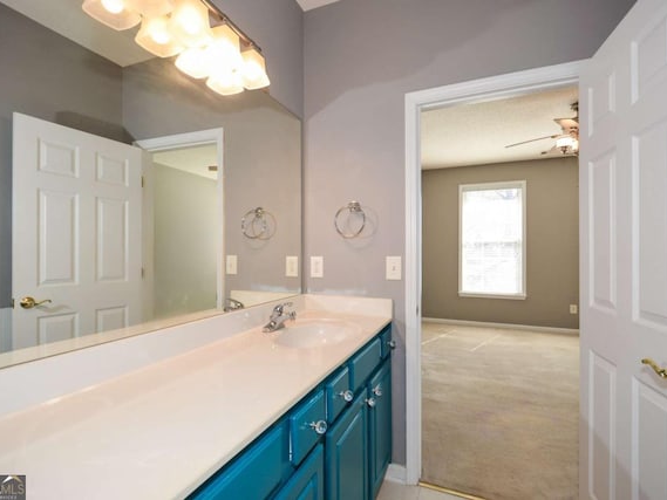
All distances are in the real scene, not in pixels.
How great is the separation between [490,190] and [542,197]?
2.30ft

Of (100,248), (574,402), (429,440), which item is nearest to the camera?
(100,248)

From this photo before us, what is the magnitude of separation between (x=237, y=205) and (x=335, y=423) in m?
1.11

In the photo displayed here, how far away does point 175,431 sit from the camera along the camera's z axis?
68cm

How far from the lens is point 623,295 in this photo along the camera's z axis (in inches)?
48.0

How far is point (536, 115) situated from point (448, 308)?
3185mm

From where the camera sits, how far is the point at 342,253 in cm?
199

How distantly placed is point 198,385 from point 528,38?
203 centimetres

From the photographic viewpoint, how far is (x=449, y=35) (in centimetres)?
176

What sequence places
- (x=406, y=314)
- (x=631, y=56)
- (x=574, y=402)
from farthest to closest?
1. (x=574, y=402)
2. (x=406, y=314)
3. (x=631, y=56)

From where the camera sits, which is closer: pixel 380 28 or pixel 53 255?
pixel 53 255

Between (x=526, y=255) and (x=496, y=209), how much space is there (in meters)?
0.84

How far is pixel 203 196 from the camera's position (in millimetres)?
1447

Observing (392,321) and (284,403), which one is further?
(392,321)

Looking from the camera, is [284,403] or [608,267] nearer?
[284,403]

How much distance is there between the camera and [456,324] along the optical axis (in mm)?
5499

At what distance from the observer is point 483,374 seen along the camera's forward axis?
3363mm

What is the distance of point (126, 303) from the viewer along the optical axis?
107 centimetres

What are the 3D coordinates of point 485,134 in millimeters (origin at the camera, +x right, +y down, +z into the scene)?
(1789, -1368, 3975)

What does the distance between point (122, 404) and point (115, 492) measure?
13.9 inches

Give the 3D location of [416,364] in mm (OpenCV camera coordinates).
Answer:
(455, 630, 1846)

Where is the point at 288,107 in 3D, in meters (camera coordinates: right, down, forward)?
(-0.26, -0.84, 1.96)

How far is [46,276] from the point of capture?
0.87 meters
